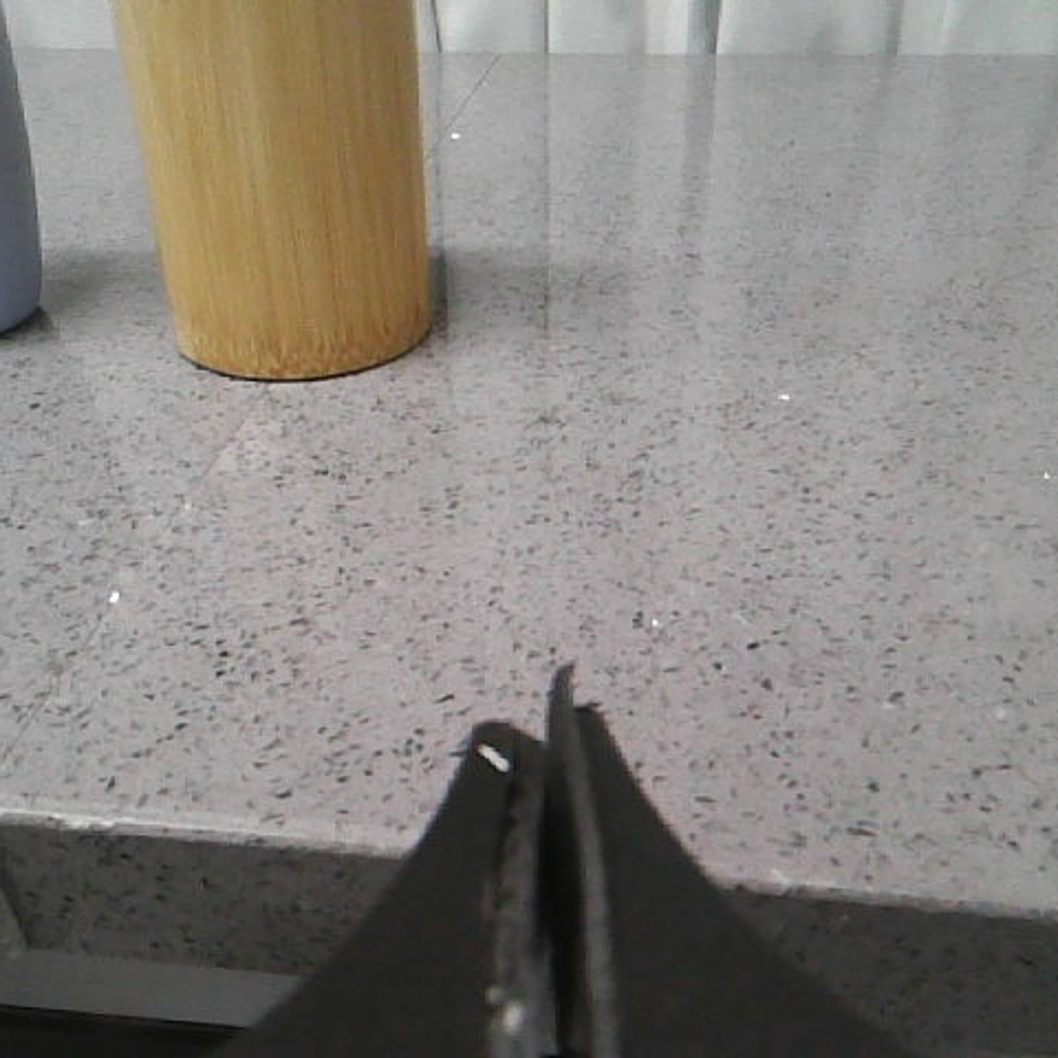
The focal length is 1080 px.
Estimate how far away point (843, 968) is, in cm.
17.4
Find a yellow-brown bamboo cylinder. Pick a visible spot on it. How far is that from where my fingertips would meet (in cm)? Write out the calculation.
Where the fingertips would meet: pixel (547, 801), depth ≈ 11.7 cm
Yellow-brown bamboo cylinder: pixel (274, 104), depth ≈ 27.6 cm
Ahead = object depth - fingertip depth = 27.6 - 11.7 = 15.9 cm
Right of the fingertips ≈ -6.5 cm
Down from the fingertips ≈ -13.3 cm
Straight-line distance = √(ahead² + right² + down²) = √(15.9² + (-6.5)² + (-13.3)²) = 21.7 cm
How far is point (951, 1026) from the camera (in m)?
0.176
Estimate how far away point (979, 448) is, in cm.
27.9
